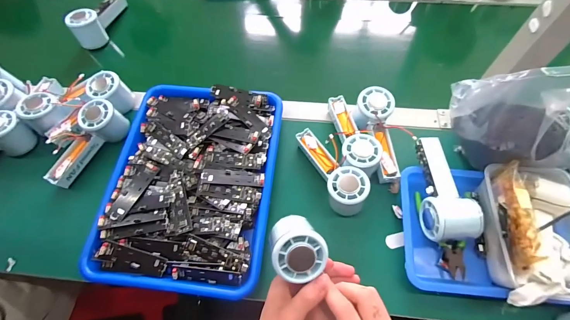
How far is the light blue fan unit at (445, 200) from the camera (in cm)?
42.3
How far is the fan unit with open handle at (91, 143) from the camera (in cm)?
49.1
